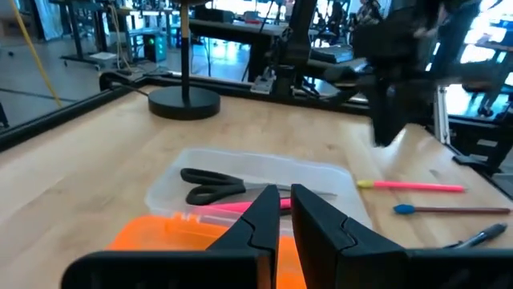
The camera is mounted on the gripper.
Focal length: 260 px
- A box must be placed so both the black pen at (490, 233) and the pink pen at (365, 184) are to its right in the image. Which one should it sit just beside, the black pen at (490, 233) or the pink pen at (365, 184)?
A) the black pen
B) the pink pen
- B
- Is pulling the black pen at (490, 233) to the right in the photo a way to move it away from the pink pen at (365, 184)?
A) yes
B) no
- A
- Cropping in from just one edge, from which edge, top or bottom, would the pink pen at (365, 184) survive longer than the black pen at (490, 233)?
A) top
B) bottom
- B
